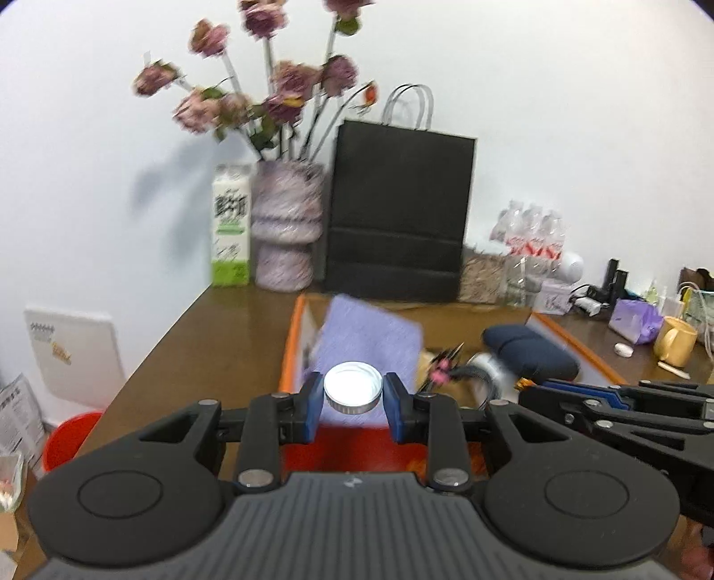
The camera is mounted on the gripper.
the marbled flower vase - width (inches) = 5.1
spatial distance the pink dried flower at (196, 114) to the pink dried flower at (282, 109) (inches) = 5.1
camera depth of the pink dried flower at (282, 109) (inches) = 17.1
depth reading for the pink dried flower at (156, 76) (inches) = 15.1
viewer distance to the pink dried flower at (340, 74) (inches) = 17.0
